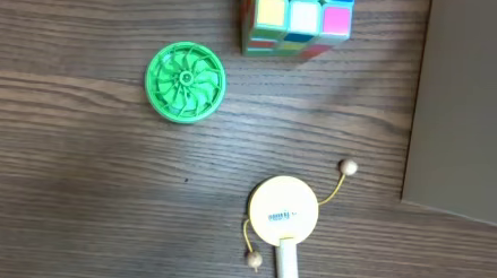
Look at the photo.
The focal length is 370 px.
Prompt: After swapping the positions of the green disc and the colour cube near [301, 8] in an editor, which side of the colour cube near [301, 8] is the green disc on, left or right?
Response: right

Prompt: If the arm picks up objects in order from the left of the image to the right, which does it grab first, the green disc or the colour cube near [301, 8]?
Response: the green disc

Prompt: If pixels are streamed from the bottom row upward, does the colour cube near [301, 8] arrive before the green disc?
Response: no

